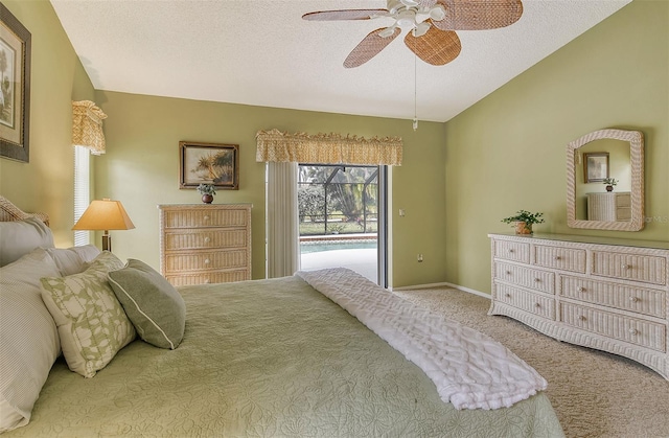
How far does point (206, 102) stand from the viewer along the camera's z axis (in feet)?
13.1

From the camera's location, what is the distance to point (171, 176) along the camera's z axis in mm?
3896

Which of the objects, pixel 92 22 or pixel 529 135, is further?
pixel 529 135

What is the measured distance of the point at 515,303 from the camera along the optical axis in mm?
3445

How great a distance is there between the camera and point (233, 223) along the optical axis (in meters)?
3.67

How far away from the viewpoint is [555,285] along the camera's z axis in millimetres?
3033

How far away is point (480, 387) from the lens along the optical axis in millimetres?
1042

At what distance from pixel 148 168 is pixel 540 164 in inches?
173

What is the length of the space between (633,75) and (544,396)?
3207mm

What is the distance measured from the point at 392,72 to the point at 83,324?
11.7 ft

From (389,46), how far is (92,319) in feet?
10.6

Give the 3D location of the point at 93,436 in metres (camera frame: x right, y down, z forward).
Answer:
(-0.61, 0.55, 0.85)

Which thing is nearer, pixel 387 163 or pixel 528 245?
pixel 528 245

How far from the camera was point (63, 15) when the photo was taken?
8.59 ft

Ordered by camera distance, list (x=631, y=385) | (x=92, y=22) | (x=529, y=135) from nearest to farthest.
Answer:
1. (x=631, y=385)
2. (x=92, y=22)
3. (x=529, y=135)

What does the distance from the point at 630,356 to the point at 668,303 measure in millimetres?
499

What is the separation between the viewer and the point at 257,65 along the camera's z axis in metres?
3.42

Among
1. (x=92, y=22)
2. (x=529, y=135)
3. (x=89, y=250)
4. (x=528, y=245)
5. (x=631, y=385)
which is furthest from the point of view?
(x=529, y=135)

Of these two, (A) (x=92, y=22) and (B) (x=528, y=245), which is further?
(B) (x=528, y=245)

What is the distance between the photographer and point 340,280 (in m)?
2.23

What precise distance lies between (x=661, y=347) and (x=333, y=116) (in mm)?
3931

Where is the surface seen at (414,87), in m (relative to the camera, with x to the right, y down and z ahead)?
(0.96, -1.58, 4.04)

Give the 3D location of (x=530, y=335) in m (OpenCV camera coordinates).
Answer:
(1.85, 1.09, 3.18)
